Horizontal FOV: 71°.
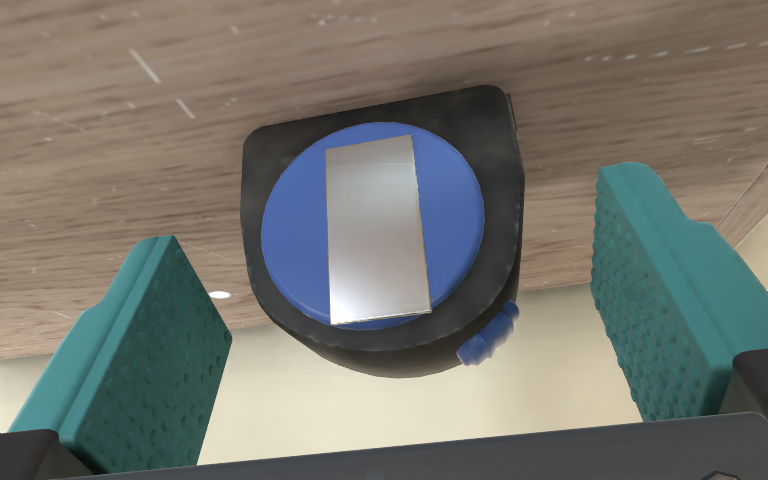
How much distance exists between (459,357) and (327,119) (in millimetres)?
69

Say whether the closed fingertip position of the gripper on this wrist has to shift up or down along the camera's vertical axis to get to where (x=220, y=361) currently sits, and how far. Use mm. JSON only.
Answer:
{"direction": "down", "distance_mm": 25}

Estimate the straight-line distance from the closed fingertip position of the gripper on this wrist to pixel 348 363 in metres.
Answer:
0.03

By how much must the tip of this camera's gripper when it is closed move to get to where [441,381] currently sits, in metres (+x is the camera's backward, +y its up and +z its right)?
(-0.149, -0.068, 0.028)

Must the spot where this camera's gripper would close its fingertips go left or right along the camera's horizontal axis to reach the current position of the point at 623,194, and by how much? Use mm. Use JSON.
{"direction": "right", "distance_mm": 45}

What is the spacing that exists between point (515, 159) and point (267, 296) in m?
0.07

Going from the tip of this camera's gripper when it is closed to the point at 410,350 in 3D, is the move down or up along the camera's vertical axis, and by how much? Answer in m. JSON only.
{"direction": "down", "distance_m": 0.018}

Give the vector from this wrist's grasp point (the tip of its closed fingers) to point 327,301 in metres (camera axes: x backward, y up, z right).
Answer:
(0.013, -0.008, -0.014)

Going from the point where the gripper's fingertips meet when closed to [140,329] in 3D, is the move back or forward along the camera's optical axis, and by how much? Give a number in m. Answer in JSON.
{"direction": "back", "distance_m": 0.024}

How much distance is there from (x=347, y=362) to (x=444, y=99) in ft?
0.23

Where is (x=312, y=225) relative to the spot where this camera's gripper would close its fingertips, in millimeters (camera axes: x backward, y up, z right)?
(4, 9, -18)

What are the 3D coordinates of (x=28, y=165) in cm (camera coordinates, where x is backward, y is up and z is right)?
(-15.7, 2.2, -10.3)

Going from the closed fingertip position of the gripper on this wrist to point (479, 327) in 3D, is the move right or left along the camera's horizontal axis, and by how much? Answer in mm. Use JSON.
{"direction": "right", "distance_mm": 19}

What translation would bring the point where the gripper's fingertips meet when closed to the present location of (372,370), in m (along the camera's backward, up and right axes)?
(-0.002, -0.026, -0.005)

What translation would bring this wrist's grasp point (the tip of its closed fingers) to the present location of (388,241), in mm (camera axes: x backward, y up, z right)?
(11, 5, -1)

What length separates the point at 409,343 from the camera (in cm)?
11.5

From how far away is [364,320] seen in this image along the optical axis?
11.4cm

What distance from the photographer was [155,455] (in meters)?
0.11

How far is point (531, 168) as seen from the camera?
178 millimetres

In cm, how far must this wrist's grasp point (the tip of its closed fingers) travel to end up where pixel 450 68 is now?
5.0
